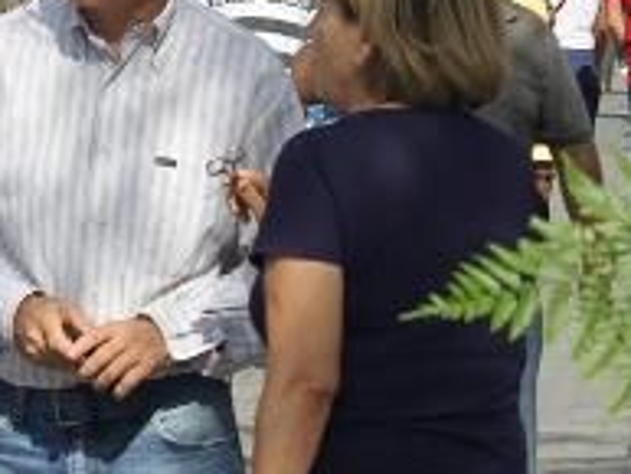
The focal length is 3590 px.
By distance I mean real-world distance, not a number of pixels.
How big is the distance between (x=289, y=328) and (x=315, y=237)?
0.40ft

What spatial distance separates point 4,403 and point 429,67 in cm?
88

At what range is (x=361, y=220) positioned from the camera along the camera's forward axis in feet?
15.0

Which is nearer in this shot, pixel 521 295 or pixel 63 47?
pixel 521 295

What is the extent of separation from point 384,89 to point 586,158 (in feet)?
7.52

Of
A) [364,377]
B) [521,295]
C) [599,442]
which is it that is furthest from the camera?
[599,442]

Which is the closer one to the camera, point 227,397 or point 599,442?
point 227,397

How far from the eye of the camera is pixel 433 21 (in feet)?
15.5

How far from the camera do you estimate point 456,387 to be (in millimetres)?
4680

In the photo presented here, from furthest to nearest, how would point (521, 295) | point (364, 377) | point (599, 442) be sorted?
point (599, 442)
point (364, 377)
point (521, 295)

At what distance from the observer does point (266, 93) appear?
17.3ft

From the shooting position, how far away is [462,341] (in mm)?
4676

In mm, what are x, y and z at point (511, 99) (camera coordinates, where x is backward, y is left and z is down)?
(-7469, -407, -285)

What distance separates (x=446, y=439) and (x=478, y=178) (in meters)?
0.35

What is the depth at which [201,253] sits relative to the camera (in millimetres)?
5185

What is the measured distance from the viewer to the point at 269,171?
5168 millimetres

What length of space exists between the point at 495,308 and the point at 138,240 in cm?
201

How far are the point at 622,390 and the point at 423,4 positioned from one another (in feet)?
5.34

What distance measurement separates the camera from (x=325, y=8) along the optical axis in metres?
4.77

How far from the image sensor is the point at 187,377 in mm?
5165

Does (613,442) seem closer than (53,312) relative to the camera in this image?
No

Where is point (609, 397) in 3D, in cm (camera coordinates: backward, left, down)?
(-324, -26, 14)

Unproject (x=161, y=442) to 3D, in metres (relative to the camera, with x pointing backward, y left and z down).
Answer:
(-5.12, 0.22, 0.29)
